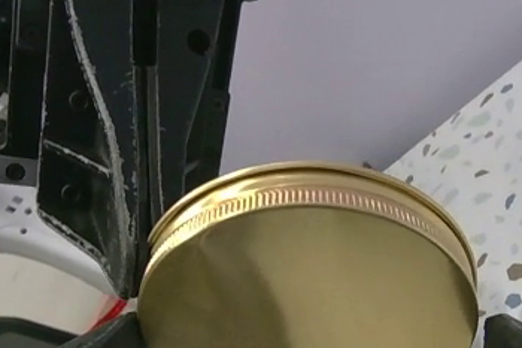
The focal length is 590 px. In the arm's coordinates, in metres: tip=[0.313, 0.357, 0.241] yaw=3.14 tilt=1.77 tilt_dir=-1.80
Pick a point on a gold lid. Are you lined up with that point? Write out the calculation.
Gold lid: pixel (306, 297)
Going straight down, the gripper lands at: (312, 326)
Error right in the picture ≈ 0.013 m
Error up in the picture ≈ -0.013 m (measured parallel to the ground, though from here the point appears above the landing spot)
Picture right, in the arm's axes = (cos(yaw), sin(yaw)) = (cos(3.14), sin(3.14)) = (-1.000, 0.002)
Picture up, in the arm's axes = (-sin(yaw), cos(yaw)) = (-0.002, -1.000)
Move = error right * picture right + error up * picture up = 0.013 * (-1.000, 0.002) + (-0.013) * (-0.002, -1.000) = (-0.013, 0.013) m
Target = tip + move = (0.313, 0.357) + (-0.013, 0.013) = (0.300, 0.370) m
Length of the move = sqrt((-0.013)^2 + 0.013^2) = 0.018 m
Lined up (within 0.02 m)? 0.018 < 0.02, so yes
